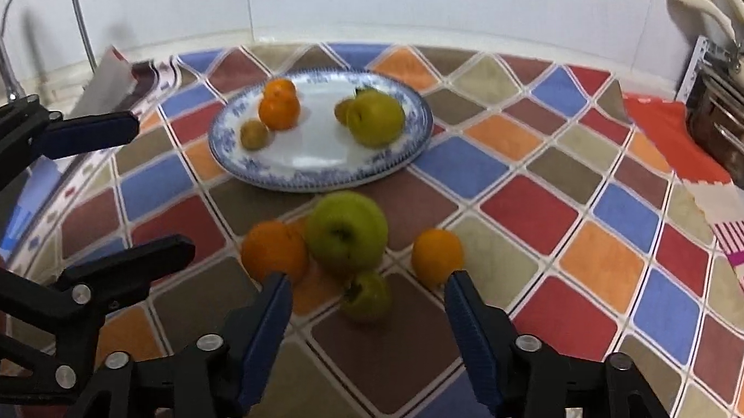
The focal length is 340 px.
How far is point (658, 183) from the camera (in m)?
0.279
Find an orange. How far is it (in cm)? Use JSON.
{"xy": [274, 251], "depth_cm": 18.1}
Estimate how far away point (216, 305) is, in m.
0.187
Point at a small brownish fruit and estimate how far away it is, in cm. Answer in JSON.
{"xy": [254, 134], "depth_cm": 28.8}
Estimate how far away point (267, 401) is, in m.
0.146
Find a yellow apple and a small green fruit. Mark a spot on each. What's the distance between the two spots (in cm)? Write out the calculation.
Yellow apple: pixel (377, 117), depth: about 27.7 cm
Small green fruit: pixel (366, 296), depth: about 17.1 cm
Gap in the image plane: about 11.5 cm
Depth gap = 27.7 - 17.1 = 10.6 cm
Straight-line distance = sqrt(gap in the image plane^2 + depth gap^2) = sqrt(11.5^2 + 10.6^2) = 15.6 cm
